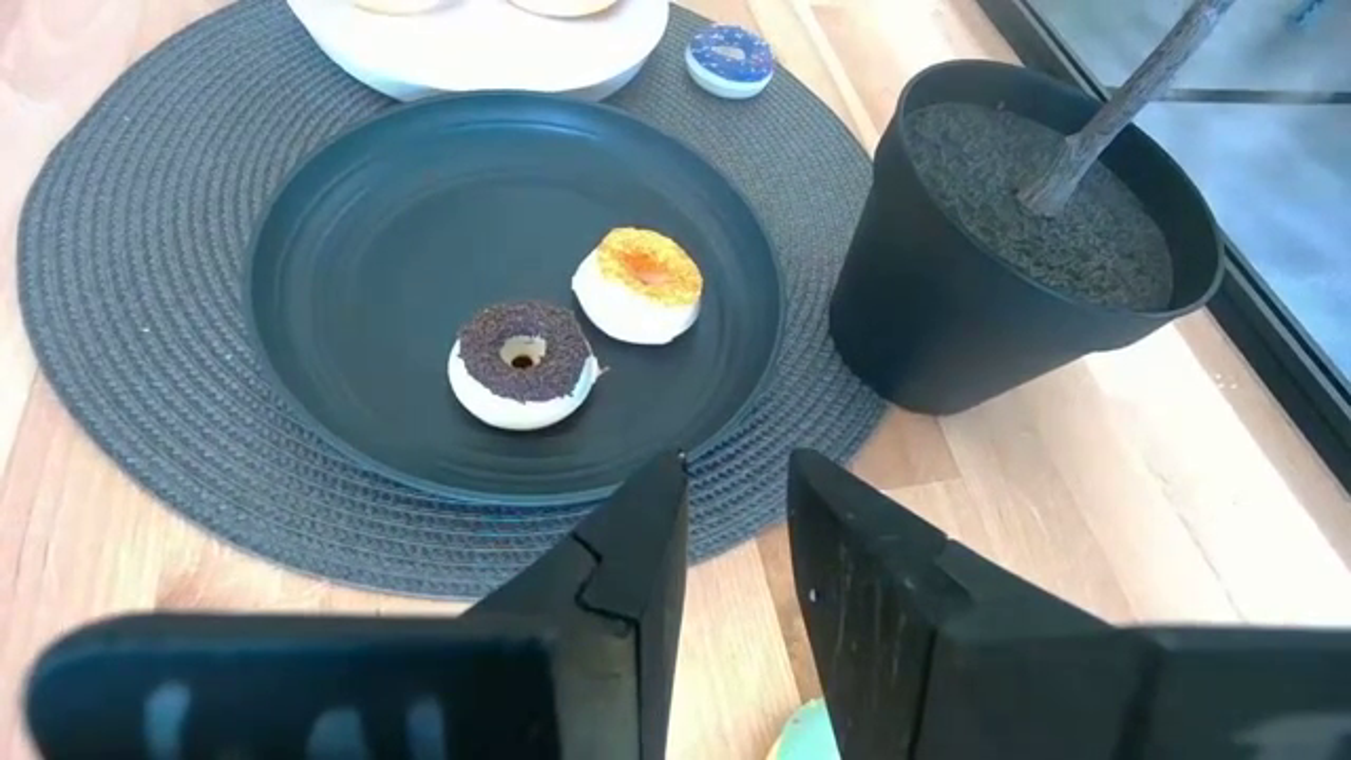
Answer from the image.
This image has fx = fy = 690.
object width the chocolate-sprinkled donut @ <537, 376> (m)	0.04
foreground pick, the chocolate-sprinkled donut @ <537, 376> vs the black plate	chocolate-sprinkled donut
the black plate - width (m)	0.19
